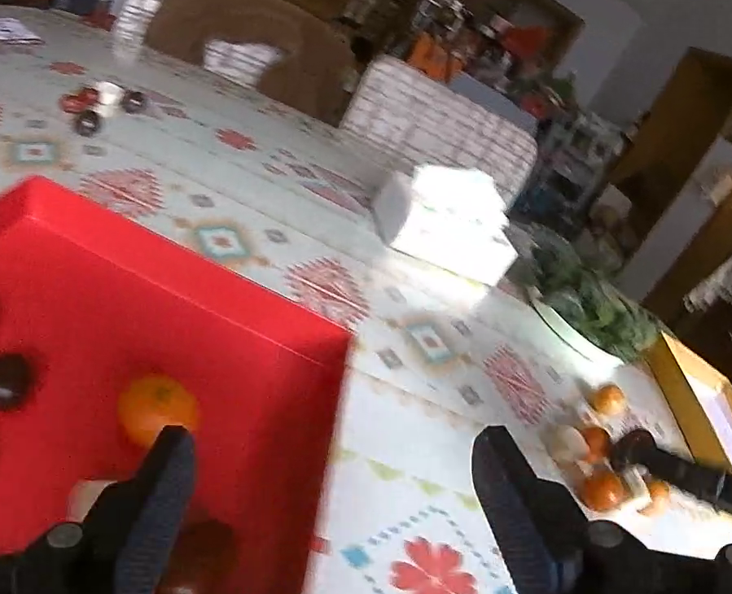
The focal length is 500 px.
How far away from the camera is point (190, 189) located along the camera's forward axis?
0.404 metres

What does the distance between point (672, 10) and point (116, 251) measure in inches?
197.18

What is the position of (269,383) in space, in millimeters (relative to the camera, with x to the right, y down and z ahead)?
(-55, 50, 280)

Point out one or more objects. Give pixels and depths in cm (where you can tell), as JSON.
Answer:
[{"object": "red tray", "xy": [258, 323], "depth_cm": 30.0}, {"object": "dark fruit", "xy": [631, 445], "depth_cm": 34.9}, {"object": "white box", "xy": [444, 221], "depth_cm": 48.4}, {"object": "yellow-edged box", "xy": [712, 404]}]

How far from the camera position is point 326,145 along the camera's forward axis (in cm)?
65.5

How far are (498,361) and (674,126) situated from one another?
373.0cm

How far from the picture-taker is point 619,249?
3.280 metres

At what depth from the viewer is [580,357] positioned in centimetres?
53.3

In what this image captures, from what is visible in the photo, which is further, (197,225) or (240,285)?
(197,225)

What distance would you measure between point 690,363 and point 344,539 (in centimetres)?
70.2

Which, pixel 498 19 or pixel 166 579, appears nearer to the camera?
pixel 166 579

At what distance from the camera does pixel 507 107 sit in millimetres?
2745

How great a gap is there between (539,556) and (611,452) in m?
0.335

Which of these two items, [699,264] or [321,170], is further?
[699,264]

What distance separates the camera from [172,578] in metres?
0.147

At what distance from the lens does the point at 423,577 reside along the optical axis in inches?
9.01

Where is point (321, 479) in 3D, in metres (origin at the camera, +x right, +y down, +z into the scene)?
(-0.019, 0.082, 0.213)

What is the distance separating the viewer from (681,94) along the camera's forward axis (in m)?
3.110
